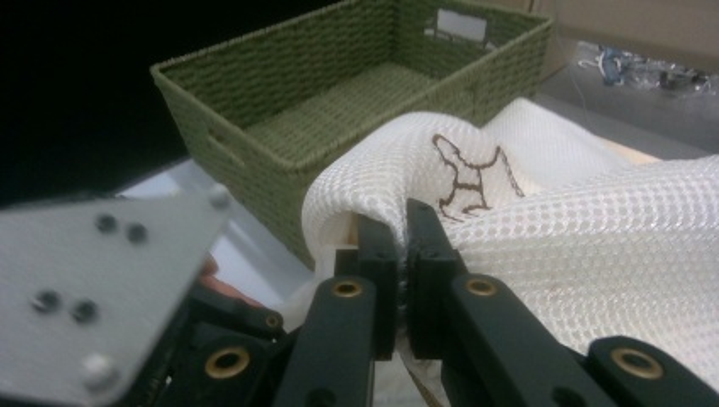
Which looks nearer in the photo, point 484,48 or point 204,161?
point 204,161

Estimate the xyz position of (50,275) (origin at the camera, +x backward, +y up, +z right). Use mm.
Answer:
(-77, -15, -65)

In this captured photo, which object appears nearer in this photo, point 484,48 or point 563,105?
point 484,48

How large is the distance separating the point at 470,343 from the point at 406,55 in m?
0.58

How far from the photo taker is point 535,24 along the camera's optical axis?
0.42 metres

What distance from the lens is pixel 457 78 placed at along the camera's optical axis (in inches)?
13.03

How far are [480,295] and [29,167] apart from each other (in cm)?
52.4

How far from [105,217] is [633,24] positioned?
156.6 centimetres

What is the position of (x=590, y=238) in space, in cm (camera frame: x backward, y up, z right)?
(-12.8, -1.2, 8.1)

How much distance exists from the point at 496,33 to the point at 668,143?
137.4 cm

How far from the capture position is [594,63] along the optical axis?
5.821 feet

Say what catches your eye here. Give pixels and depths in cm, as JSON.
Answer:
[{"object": "basket", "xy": [255, 109], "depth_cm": 48.1}]

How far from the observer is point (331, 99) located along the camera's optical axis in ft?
1.74

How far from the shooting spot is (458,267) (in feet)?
0.26

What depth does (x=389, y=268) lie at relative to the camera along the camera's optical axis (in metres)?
0.08

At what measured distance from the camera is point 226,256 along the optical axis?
0.35m

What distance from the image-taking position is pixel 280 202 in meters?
0.30

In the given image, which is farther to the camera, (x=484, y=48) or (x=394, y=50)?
(x=394, y=50)
